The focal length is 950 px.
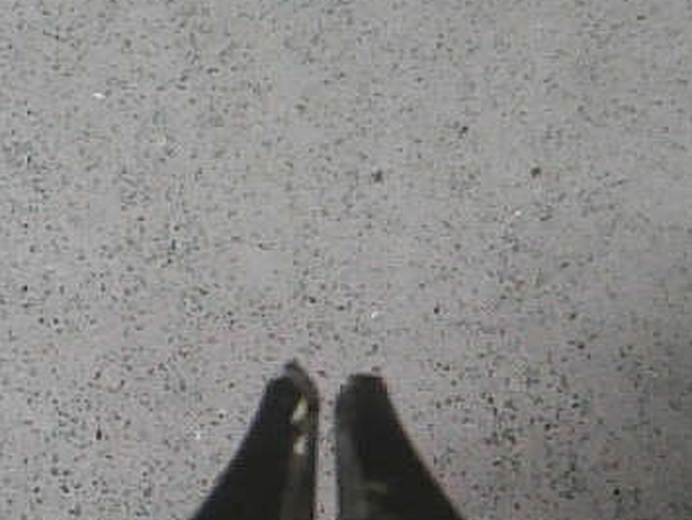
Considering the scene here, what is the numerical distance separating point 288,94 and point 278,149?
2.4cm

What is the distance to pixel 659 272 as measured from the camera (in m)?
0.352

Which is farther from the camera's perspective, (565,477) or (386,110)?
(386,110)

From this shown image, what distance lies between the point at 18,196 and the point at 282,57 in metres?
0.119

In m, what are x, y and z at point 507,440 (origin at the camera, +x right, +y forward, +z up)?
(0.055, 0.338, -0.062)

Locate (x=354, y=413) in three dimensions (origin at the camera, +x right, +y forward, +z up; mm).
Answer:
(1, 106, -17)

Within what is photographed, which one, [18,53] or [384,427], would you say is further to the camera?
[18,53]

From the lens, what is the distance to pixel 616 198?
0.361m

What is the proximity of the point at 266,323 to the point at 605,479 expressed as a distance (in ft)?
0.420

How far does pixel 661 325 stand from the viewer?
346mm

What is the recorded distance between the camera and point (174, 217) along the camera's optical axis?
0.369 metres

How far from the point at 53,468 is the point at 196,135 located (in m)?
0.135

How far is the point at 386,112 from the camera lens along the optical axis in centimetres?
37.7

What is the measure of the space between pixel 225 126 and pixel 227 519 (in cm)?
30.7

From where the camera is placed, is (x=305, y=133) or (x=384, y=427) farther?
(x=305, y=133)

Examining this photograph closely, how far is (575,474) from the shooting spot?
33.3 centimetres

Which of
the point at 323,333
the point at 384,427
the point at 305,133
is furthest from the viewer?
the point at 305,133

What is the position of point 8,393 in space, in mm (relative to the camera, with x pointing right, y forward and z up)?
(-123, 352, -49)

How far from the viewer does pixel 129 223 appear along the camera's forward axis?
36.9cm

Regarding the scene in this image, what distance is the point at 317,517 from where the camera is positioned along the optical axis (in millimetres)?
92

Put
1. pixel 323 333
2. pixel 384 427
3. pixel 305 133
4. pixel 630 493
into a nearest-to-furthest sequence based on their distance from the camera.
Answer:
pixel 384 427, pixel 630 493, pixel 323 333, pixel 305 133

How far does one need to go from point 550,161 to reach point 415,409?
108mm

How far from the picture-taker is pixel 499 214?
0.362 m
